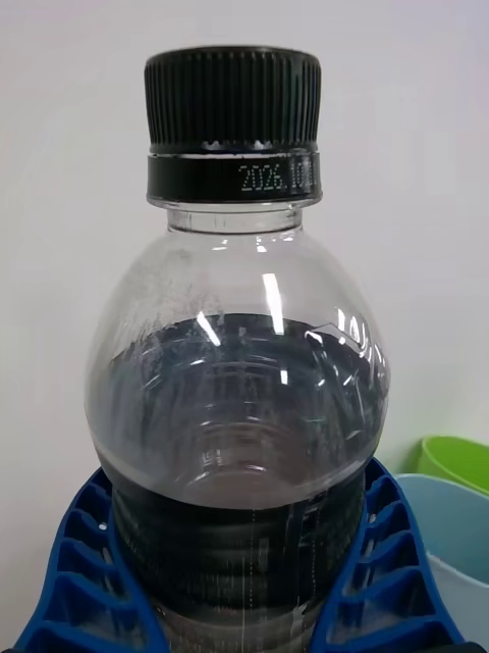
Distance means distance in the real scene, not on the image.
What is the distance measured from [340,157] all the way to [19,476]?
382mm

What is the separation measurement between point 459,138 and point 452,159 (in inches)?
0.92

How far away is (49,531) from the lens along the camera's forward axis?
324 millimetres

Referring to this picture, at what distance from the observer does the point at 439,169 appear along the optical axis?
0.437 metres

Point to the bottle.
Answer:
[239, 408]

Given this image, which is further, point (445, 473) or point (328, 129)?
point (445, 473)

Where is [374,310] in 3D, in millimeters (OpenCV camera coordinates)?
(147, -20, 447)

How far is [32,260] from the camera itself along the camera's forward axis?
0.876 ft

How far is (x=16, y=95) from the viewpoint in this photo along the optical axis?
24.1cm

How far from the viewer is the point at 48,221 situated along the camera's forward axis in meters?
0.266

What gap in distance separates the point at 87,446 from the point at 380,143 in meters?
0.386

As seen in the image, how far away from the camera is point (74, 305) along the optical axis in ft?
0.945

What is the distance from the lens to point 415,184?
42.6 centimetres

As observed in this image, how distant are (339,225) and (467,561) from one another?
0.387 metres

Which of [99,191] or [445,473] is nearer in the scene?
[99,191]

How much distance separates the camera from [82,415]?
31.3 cm

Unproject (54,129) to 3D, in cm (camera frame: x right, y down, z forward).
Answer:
(-12.1, -12.8, 25.4)

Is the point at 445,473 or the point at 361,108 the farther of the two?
the point at 445,473
